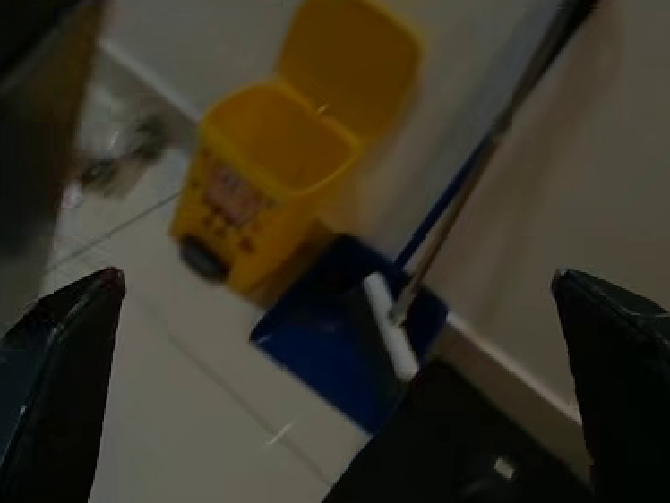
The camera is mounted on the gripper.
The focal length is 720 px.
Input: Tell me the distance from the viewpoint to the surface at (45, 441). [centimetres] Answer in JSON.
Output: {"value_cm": 7.5}
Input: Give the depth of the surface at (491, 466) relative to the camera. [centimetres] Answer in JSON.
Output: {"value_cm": 99.0}
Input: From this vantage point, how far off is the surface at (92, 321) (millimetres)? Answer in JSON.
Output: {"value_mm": 97}
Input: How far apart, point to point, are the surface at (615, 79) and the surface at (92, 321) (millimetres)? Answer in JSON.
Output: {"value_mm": 849}
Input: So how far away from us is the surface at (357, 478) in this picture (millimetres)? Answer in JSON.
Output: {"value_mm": 922}
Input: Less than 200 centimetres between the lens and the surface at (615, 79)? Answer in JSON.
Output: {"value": true}
